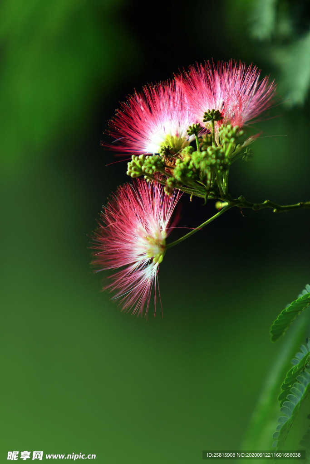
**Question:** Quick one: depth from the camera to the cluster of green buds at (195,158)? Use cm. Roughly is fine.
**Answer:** About 21 centimeters from the camera.

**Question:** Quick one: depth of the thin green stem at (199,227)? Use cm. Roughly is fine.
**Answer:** About 20 centimeters from the camera.

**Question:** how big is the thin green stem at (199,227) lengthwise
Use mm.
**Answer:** I make the thin green stem at (199,227) about 27 millimeters.

